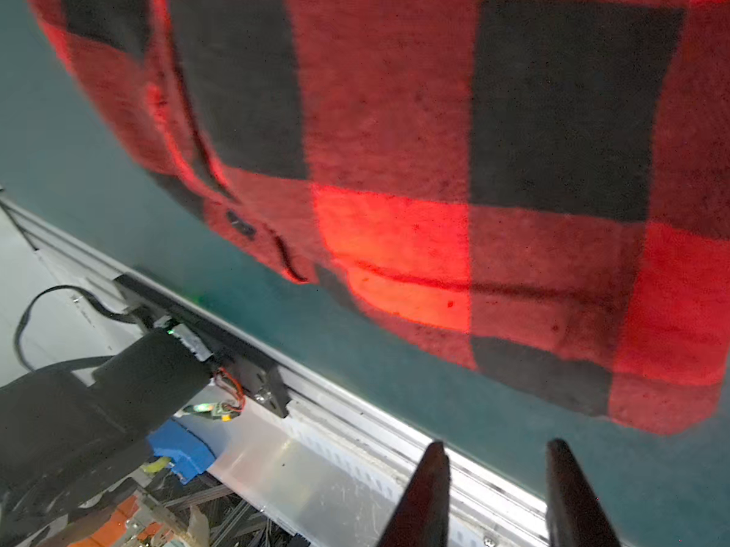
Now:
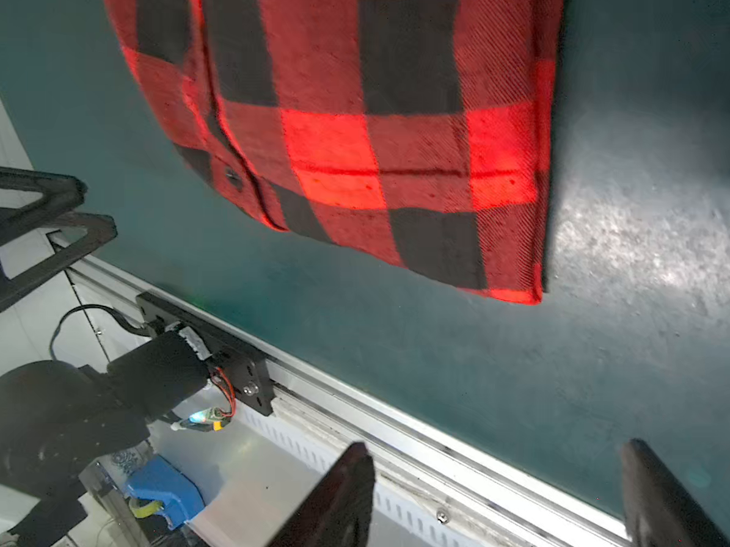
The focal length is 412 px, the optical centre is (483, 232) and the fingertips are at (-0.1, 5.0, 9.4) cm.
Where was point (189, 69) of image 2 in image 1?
[156, 79]
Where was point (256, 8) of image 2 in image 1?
[283, 21]
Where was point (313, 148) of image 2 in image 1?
[368, 242]
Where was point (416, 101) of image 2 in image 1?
[562, 191]
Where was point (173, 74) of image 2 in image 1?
[132, 71]
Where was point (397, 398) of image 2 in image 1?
[442, 436]
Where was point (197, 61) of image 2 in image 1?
[167, 78]
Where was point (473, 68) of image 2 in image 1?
[688, 162]
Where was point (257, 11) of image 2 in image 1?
[284, 27]
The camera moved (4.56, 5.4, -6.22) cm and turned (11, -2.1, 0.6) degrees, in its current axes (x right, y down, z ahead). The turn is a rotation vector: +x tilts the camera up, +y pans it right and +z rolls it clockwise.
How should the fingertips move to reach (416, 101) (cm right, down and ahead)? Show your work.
Match in image 1: (562, 191)
Lens distortion: small
Without the rotation = (562, 191) rotated by (-11, 2.1, -0.6) degrees = (578, 269)
Shift in y = 269 - 101 = 168 px
Pixels from centre = 269 - 232 = 37 px
Depth = (focal length · move down - pixels from centre · move ahead) / shift = (412 · 5.4 - 37 · (-6.22)) / 168 = (2224.8 - (-230.14)) / 168 = 2454.94 / 168 = 14.6 cm
Right of the camera ≈ -2.4 cm
Down from the camera ≈ -4.4 cm
Offset = (right, down, depth) - fingertips = (-2.4, -4.4, 14.6) - (-0.1, 5.0, 9.4) = (-2.3, -9.4, 5.2) cm
Between the fingers? no
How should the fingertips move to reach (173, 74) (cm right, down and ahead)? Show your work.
Match in image 1: (132, 71)
Lens distortion: small
Without the rotation = (132, 71) rotated by (-11, 2.1, -0.6) degrees = (173, 163)
Shift in y = 163 - 74 = 89 px
Pixels from centre = 163 - 232 = -69 px
Depth = (focal length · move down - pixels from centre · move ahead) / shift = (412 · 5.4 - (-69) · (-6.22)) / 89 = (2224.8 - 429.18) / 89 = 1795.62 / 89 = 20.2 cm
Right of the camera ≈ -15.3 cm
Down from the camera ≈ -7.2 cm
Offset = (right, down, depth) - fingertips = (-15.3, -7.2, 20.2) - (-0.1, 5.0, 9.4) = (-15.2, -12.2, 10.8) cm
Between the fingers? no
